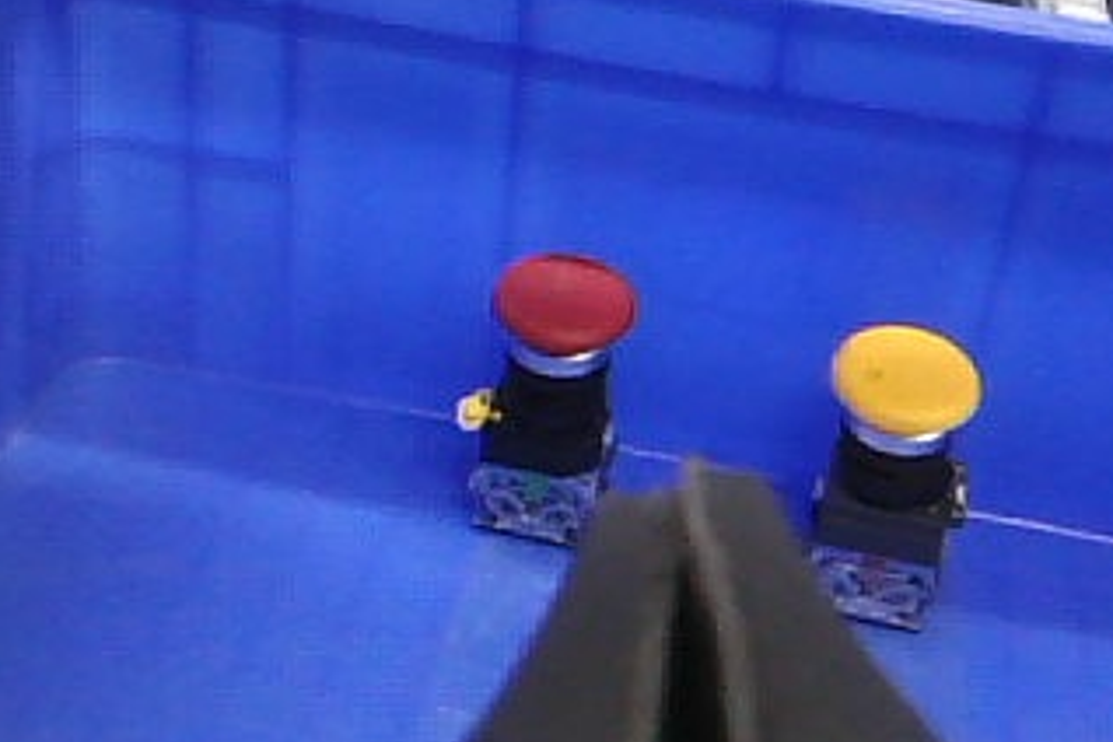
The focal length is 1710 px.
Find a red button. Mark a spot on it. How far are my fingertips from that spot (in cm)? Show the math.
Where the fingertips would meet: at (685, 612), depth ≈ 11.7 cm
Red button: at (565, 313), depth ≈ 43.3 cm
Ahead = object depth − fingertip depth = 43.3 − 11.7 = 31.6 cm
Right of the fingertips ≈ -2.9 cm
Down from the fingertips ≈ 1.0 cm
Straight-line distance = √(ahead² + right² + down²) = √(31.6² + (-2.9)² + 1.0²) = 31.7 cm
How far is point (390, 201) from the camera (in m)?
0.468
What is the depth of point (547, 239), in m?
0.467
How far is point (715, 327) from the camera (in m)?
0.473
